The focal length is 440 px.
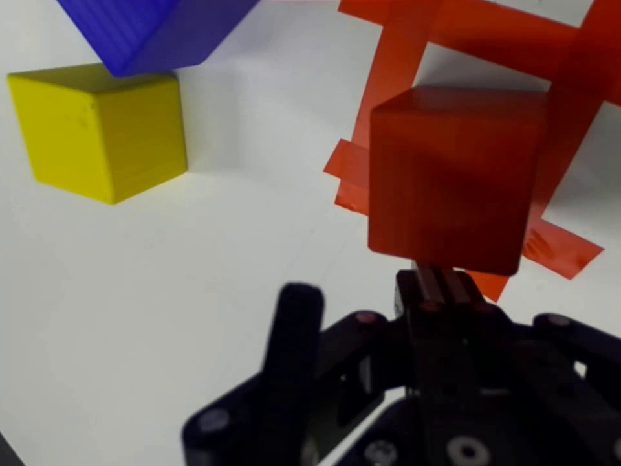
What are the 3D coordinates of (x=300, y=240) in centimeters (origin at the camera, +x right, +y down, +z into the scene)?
(-0.5, 0.4, 22.8)

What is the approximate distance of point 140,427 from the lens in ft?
1.280

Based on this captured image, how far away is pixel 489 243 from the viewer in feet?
0.432

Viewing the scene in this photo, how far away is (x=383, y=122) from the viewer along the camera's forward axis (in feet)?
0.436

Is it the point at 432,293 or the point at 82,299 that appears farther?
the point at 82,299

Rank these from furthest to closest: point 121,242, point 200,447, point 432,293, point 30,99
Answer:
point 121,242 → point 30,99 → point 432,293 → point 200,447

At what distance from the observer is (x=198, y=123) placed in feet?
0.738

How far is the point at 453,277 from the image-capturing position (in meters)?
0.139

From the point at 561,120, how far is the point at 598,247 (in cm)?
5.2

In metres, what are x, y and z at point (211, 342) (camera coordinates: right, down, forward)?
(-0.064, 0.072, 0.296)

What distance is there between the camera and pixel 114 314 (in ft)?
1.095

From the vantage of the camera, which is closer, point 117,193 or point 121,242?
point 117,193

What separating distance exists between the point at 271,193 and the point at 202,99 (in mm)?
55

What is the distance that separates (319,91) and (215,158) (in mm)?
70

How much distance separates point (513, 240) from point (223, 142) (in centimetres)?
14.8

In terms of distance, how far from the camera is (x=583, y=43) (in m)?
0.139

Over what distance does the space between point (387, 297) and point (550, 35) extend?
13.1 centimetres

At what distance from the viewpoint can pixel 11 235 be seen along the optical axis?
1.142 ft

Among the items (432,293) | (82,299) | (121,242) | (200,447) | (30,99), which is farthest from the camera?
(82,299)

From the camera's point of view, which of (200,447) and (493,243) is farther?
(493,243)

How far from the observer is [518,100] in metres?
0.137

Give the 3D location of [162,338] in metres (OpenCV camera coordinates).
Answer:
(-0.103, 0.074, 0.320)

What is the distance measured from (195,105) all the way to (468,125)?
0.145m
